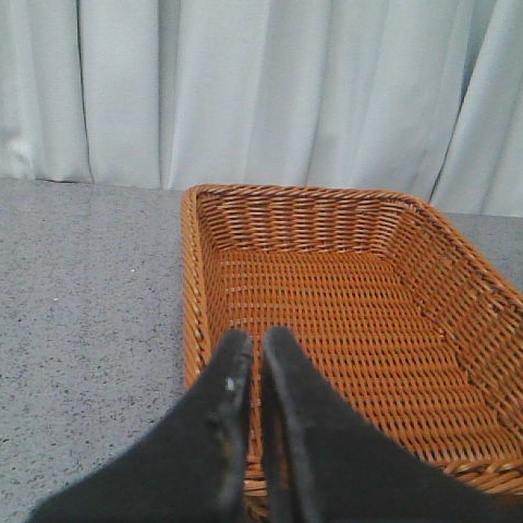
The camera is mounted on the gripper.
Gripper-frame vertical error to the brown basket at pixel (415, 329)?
Down 0.146 meters.
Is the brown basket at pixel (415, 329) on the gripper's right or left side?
Right.
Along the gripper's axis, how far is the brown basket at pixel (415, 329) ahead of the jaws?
Approx. 0.279 meters.
